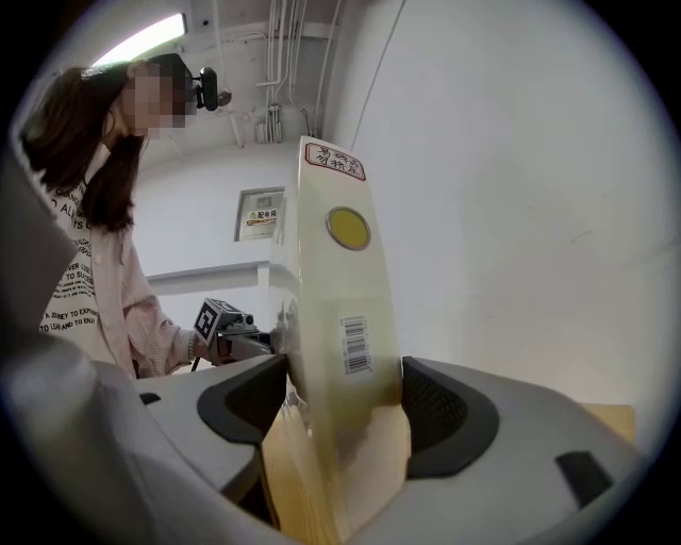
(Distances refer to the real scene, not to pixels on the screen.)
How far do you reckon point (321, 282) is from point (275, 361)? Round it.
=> 6 centimeters
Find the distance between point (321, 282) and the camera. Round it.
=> 9 centimeters
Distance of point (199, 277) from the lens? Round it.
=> 101 centimeters
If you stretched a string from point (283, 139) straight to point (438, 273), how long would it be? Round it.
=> 193 centimeters
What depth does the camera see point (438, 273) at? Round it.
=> 44 centimeters
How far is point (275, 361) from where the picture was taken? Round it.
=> 9 centimeters
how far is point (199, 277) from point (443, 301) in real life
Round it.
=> 153 centimeters
